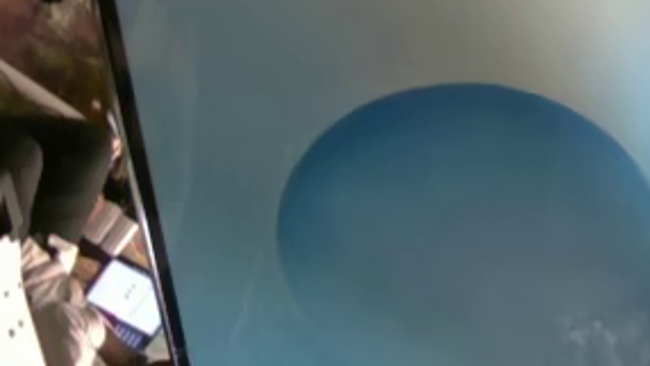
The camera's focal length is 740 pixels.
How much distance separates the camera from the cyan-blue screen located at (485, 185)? 7.4 cm
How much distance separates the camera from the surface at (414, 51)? 6.8 cm
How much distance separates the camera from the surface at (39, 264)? 55.5 cm
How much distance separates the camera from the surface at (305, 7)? 6.9 cm
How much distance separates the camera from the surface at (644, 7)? 6.1 cm
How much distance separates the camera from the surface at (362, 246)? 8.1 cm
